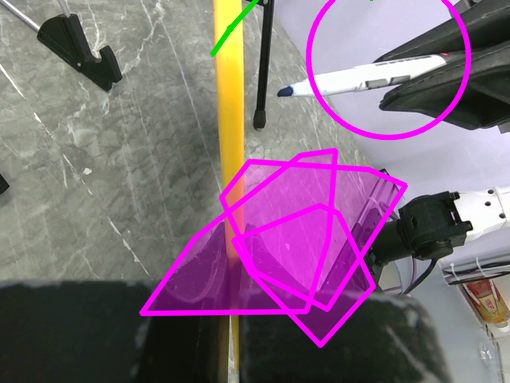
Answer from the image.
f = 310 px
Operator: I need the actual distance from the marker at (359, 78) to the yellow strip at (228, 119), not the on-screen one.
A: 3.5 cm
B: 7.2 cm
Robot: B
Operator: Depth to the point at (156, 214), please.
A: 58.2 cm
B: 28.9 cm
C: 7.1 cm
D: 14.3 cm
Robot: B
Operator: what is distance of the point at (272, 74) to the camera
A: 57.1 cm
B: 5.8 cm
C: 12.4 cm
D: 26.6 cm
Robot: A
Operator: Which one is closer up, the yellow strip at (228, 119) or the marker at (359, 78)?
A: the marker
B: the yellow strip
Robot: B
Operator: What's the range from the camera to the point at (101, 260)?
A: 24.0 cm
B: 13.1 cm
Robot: A
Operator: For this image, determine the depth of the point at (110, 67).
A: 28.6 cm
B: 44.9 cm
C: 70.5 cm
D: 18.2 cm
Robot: A
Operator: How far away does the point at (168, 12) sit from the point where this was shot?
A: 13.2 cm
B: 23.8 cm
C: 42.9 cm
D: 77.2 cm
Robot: C
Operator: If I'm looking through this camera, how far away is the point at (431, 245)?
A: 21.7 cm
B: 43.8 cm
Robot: B
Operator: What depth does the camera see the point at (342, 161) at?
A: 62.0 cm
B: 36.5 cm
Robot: A
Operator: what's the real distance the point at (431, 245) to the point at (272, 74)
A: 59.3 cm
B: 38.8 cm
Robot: B
